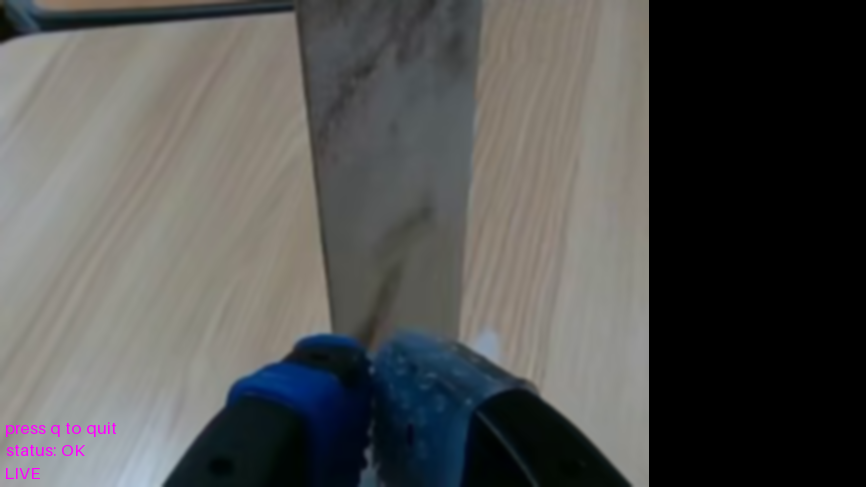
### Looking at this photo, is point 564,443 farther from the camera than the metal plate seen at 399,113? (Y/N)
N.

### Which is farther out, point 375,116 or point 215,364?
Point 215,364.

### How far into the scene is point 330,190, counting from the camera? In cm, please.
Roughly 12.0 centimetres.

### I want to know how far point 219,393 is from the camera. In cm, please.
Roughly 40.1 centimetres.

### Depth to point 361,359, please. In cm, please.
Roughly 11.8 centimetres.

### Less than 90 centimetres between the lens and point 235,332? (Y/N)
Y.

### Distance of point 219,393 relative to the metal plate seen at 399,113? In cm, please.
Roughly 29.5 centimetres.

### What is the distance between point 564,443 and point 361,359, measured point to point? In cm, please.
Roughly 3.3 centimetres.

